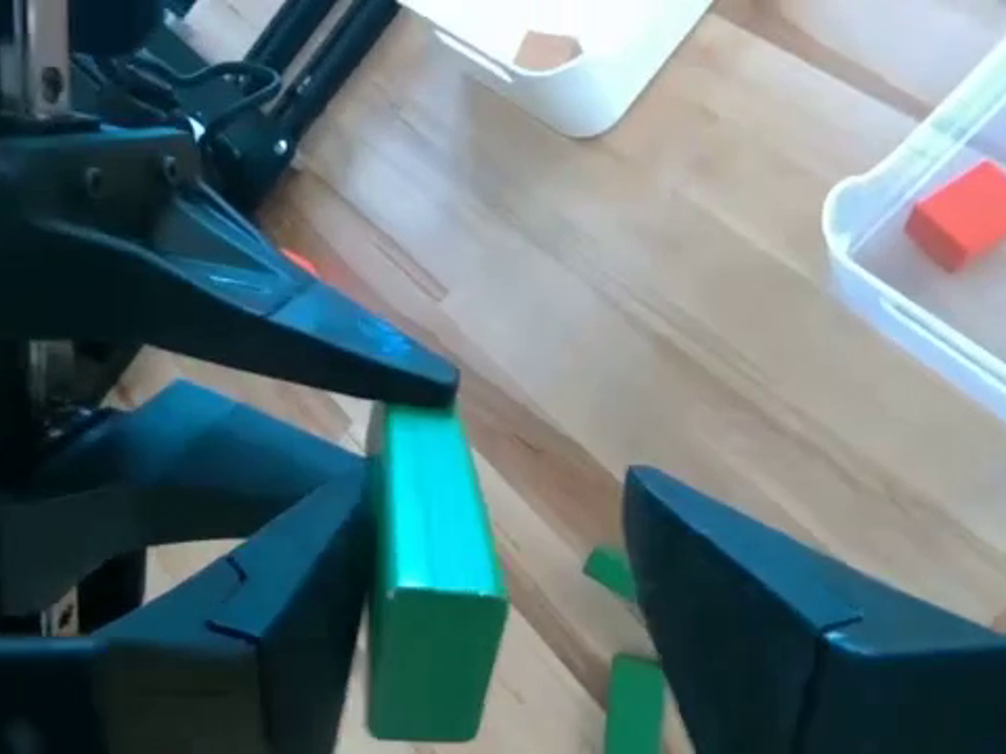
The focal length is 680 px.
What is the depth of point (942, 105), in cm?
32.0
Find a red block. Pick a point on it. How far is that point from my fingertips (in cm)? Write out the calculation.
Where the fingertips would meet: at (506, 496), depth ≈ 10.9 cm
Red block: at (973, 214), depth ≈ 28.6 cm
Ahead = object depth − fingertip depth = 28.6 − 10.9 = 17.7 cm
Right of the fingertips ≈ 21.5 cm
Down from the fingertips ≈ -8.9 cm
Distance = √(ahead² + right² + down²) = √(17.7² + 21.5² + (-8.9)²) = 29.2 cm
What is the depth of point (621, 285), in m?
0.371
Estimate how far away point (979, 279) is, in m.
0.302
